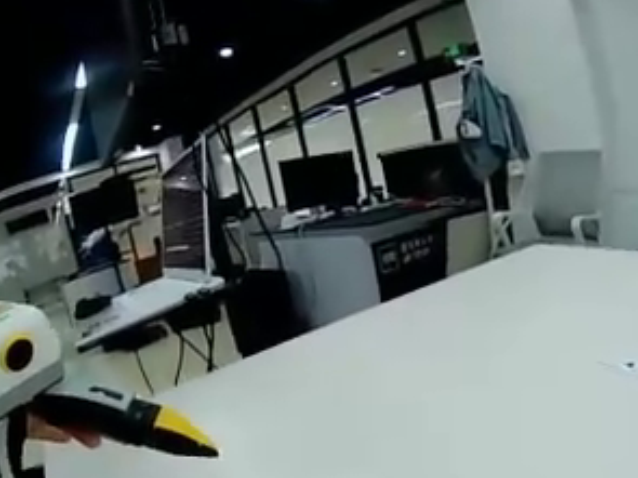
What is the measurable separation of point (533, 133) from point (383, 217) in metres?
0.967

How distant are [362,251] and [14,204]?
453.1 cm

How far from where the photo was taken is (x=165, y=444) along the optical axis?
0.273m

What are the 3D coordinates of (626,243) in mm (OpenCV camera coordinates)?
(881, -40, 1118)

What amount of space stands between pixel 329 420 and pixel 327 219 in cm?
224.2

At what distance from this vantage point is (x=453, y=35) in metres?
3.315

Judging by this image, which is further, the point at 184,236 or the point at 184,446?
the point at 184,236

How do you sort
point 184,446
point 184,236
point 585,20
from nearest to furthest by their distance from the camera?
point 184,446 < point 184,236 < point 585,20

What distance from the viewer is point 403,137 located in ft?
12.858

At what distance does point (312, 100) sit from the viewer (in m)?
4.686

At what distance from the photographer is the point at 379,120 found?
409.7cm

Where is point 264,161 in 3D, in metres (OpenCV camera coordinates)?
(-0.621, -0.935, 5.365)

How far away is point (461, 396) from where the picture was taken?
1.449ft

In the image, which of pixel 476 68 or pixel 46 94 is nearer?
pixel 476 68

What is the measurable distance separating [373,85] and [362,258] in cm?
240.1

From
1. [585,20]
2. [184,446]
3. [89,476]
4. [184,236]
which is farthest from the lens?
[585,20]

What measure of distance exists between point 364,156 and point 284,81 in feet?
4.388

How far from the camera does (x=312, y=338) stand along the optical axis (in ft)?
2.355

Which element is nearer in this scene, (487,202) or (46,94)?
(487,202)

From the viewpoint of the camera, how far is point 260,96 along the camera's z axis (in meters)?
5.200

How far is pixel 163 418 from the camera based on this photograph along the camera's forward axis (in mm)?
278

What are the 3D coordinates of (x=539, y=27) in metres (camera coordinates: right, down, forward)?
(1.182, -1.230, 2.127)

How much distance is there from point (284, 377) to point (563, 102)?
2.241 m
